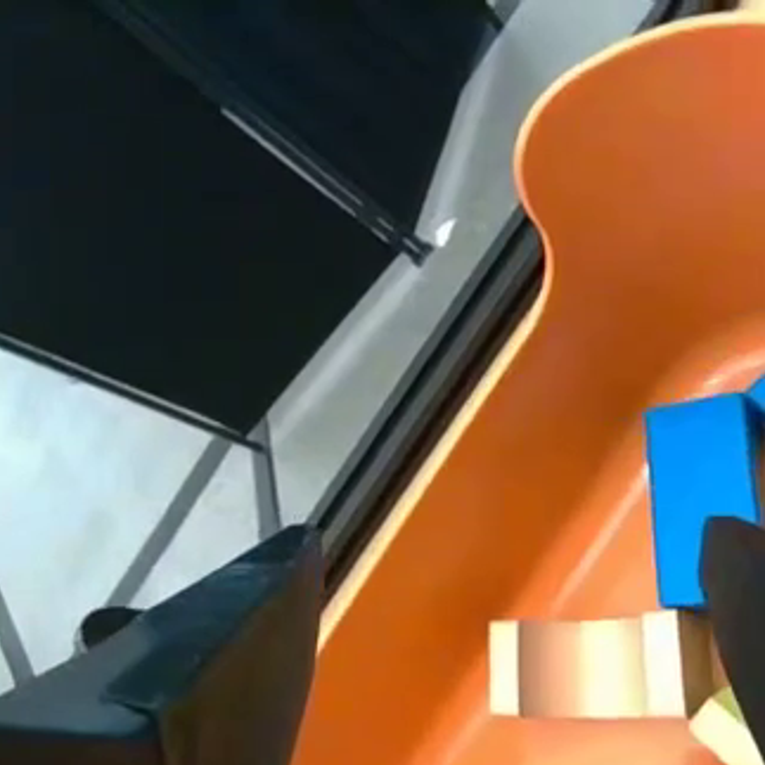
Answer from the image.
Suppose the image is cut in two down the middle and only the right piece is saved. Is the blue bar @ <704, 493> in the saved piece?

Yes

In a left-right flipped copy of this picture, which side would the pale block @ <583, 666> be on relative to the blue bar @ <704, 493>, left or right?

Right

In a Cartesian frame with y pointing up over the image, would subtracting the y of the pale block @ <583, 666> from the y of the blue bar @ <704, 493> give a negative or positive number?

Positive

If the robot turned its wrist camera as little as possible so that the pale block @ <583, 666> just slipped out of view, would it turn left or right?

Left

